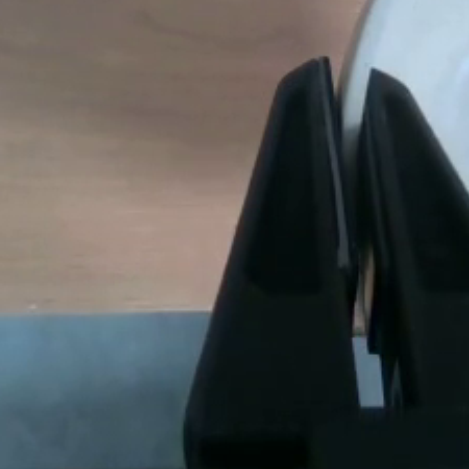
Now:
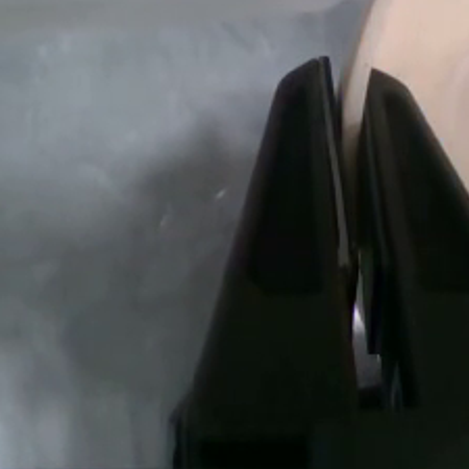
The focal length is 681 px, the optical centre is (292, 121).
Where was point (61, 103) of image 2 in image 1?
out of view
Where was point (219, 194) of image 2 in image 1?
[111, 454]
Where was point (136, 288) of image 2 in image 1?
out of view
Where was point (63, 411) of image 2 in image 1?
out of view
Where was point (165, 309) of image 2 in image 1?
out of view
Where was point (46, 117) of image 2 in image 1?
out of view
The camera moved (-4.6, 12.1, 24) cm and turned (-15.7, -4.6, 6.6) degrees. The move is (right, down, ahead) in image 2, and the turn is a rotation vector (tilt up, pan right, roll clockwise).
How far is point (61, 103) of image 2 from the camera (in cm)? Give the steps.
In image 1: out of view, so can't triangulate
Depth by eye: about 72.7 cm
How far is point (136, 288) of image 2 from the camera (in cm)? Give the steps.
In image 1: out of view, so can't triangulate
Depth by eye: about 75.3 cm
